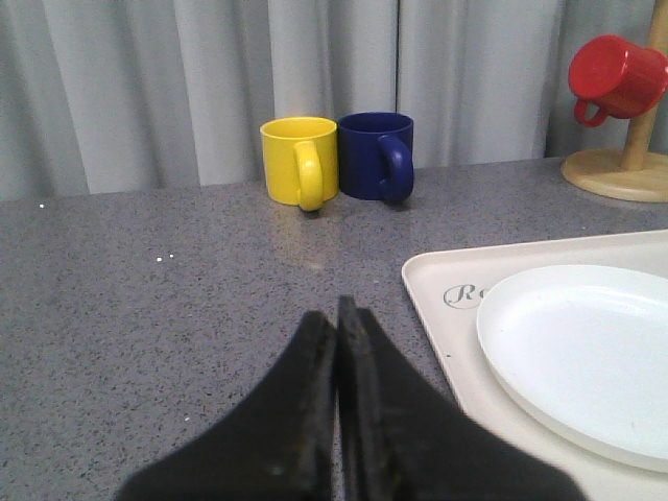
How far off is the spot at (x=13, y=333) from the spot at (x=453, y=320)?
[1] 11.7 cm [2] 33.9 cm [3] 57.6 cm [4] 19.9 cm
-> [2] 33.9 cm
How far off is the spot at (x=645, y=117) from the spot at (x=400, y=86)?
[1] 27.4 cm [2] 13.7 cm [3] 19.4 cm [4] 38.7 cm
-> [1] 27.4 cm
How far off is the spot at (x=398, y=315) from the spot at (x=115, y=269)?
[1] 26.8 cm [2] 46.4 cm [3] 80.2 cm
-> [1] 26.8 cm
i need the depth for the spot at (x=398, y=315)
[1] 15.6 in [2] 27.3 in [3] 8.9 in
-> [1] 15.6 in
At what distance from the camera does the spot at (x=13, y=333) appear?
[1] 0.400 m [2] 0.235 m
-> [1] 0.400 m
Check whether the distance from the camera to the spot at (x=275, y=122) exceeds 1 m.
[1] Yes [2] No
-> [2] No
